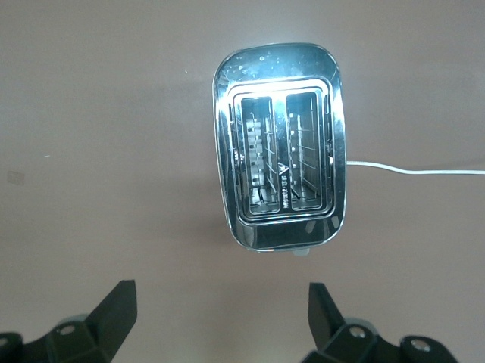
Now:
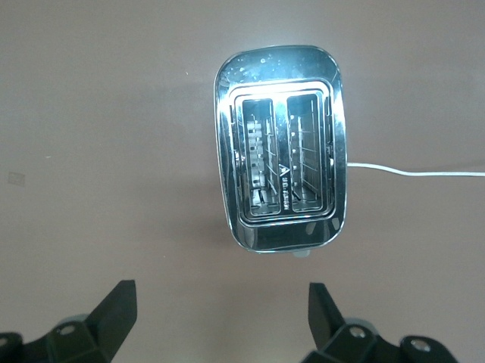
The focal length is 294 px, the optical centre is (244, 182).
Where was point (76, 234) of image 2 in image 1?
[76, 233]
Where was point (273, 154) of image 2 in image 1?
[272, 153]
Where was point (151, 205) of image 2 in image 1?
[151, 204]
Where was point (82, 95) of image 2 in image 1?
[81, 94]
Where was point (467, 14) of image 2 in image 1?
[468, 12]
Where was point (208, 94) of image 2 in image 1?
[207, 92]
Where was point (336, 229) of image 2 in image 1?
[335, 227]
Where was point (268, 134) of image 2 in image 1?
[267, 132]
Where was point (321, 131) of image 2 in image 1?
[320, 130]
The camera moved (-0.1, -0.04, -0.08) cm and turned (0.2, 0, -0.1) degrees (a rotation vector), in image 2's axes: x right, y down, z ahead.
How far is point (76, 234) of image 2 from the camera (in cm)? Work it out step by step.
Match in image 1: (76, 233)
Lens distortion: small
Without the rotation = (76, 233) rotated by (-0.2, 0, 0.1) degrees = (76, 234)
Shift in x = 76 - 76 = 0 px, too small to triangulate
Depth by eye ≈ 55.1 cm
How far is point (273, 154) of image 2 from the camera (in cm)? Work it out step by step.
Match in image 1: (272, 153)
Lens distortion: small
Without the rotation = (272, 153) rotated by (-0.2, 0, 0.1) degrees = (272, 154)
Shift in x = 272 - 273 = -1 px, too small to triangulate
Depth by eye ≈ 38.0 cm
